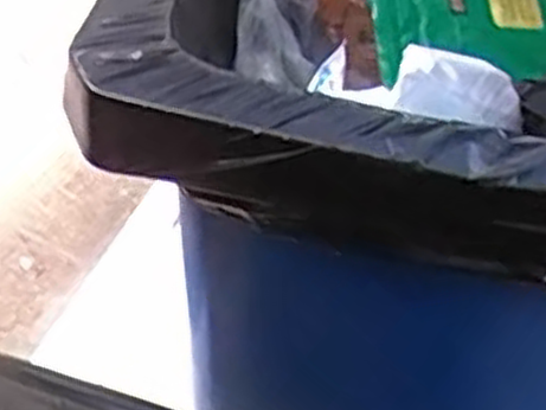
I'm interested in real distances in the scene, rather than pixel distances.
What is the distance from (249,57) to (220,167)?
0.15m

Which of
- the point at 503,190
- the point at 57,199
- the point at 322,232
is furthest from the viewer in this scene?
the point at 57,199

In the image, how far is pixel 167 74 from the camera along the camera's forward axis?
0.47 m

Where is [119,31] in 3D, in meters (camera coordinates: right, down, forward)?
(-0.084, -0.095, 0.489)

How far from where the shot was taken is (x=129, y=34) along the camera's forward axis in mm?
485

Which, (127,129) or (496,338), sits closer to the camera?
(127,129)

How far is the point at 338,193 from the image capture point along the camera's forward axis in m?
0.46

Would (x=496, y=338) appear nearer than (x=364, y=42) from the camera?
Yes

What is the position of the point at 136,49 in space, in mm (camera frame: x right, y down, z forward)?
(-72, -82, 475)

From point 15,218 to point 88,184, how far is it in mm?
159

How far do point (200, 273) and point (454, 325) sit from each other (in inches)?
7.19

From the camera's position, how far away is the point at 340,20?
2.332 feet

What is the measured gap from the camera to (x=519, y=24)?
63.8 centimetres

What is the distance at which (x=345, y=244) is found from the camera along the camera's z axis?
49.1 centimetres

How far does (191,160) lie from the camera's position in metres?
0.47

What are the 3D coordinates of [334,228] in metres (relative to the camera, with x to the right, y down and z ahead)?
(0.032, 0.012, 0.481)

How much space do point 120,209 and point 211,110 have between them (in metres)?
1.39

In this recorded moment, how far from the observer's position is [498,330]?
24.34 inches

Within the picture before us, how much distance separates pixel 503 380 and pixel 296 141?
0.28m

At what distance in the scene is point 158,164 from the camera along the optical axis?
1.577 ft

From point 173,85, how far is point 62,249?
4.511 feet

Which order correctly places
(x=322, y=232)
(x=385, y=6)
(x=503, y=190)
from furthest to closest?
(x=385, y=6)
(x=322, y=232)
(x=503, y=190)

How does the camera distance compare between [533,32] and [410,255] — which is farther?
[533,32]
